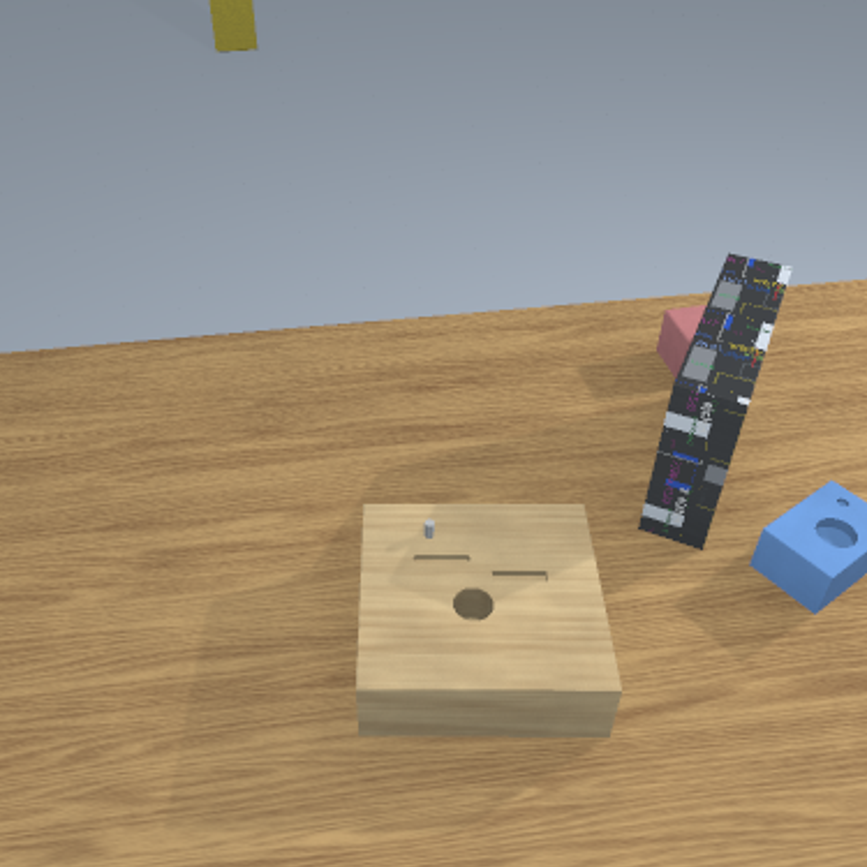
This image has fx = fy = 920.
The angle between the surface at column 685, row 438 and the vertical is 0 deg.
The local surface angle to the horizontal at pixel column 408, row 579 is 0 deg.
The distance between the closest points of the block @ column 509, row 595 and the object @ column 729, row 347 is 53 mm.
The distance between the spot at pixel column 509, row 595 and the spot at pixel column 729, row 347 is 220 mm.
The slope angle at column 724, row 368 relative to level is 0 deg.
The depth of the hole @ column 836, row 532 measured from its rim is 9 mm.
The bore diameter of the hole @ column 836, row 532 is 26 mm.
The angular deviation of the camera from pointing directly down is 47 deg.
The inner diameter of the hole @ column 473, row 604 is 25 mm.
